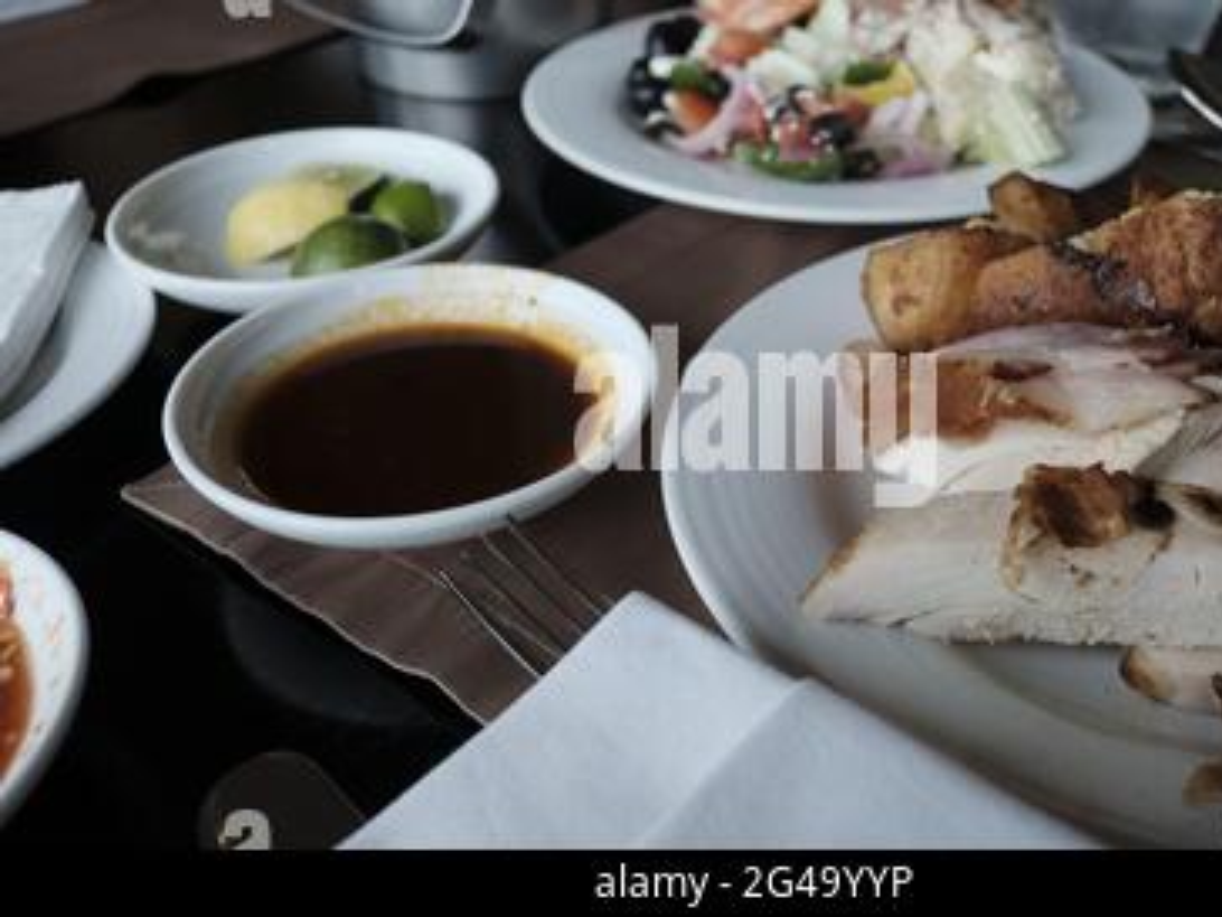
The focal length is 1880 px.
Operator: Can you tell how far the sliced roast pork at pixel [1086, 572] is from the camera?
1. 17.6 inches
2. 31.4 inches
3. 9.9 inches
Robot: 1
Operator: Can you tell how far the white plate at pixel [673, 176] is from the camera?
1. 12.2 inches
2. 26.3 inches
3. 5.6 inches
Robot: 2
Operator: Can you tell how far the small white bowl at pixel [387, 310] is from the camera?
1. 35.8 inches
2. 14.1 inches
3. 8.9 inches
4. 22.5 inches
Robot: 4
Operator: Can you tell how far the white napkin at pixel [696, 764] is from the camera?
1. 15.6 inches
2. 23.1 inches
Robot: 1
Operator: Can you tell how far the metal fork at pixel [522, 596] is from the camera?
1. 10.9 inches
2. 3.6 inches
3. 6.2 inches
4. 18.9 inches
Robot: 4
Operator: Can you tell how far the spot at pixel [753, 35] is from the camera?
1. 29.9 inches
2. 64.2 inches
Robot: 1
